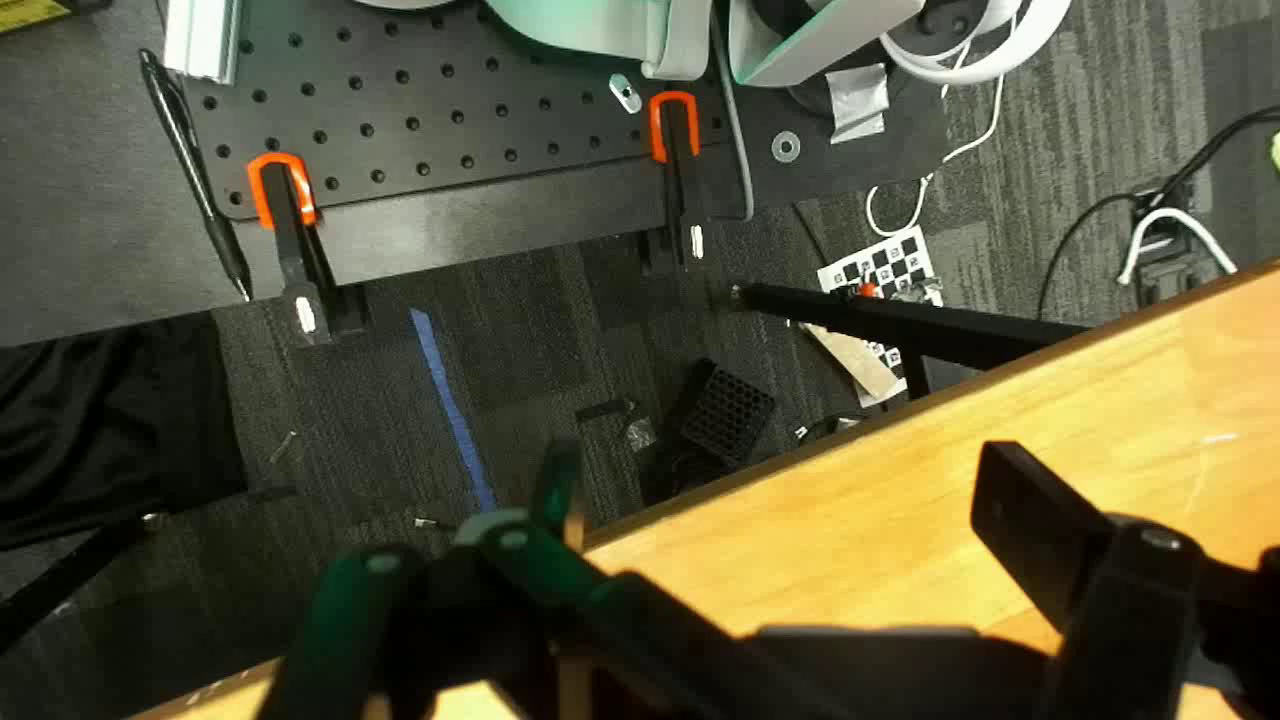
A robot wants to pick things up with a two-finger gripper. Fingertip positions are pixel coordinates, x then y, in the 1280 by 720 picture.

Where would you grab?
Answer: [[269, 256], [335, 246]]

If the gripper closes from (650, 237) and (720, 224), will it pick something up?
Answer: Yes

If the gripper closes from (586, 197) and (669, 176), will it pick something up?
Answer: No

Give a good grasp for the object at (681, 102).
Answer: [[639, 208], [724, 182]]

